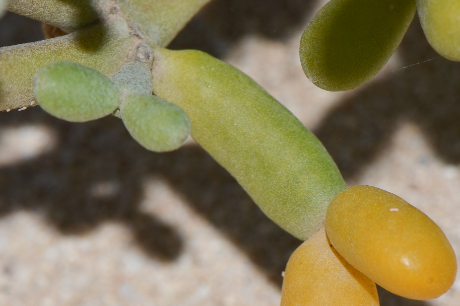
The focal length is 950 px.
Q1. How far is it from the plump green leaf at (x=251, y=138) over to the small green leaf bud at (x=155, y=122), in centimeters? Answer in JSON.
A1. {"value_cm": 1.0}

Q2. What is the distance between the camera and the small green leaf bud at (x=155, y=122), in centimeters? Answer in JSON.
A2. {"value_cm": 6.6}

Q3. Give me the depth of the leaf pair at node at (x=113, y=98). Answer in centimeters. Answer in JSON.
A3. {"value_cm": 6.9}

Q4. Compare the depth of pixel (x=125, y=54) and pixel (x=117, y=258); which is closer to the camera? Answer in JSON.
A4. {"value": "pixel (x=125, y=54)"}

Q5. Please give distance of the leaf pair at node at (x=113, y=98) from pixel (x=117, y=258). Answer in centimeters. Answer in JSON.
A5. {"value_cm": 4.0}

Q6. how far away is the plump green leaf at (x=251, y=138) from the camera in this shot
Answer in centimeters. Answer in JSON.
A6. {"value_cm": 7.4}

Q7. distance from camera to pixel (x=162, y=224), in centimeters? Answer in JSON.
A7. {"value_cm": 11.1}

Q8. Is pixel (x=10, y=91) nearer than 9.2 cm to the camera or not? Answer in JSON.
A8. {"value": true}

